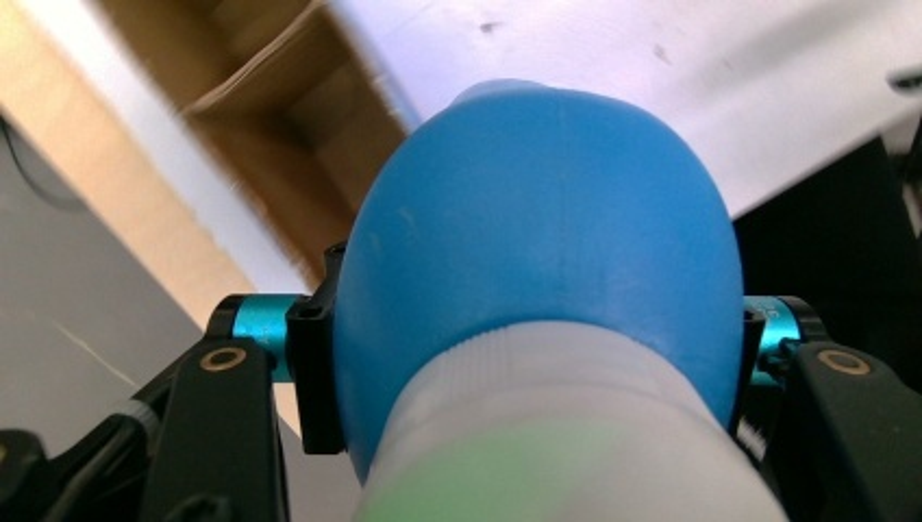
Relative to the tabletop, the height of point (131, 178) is 0.0 cm.
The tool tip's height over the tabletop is 31.8 cm.
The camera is 42.3 cm above the tabletop.
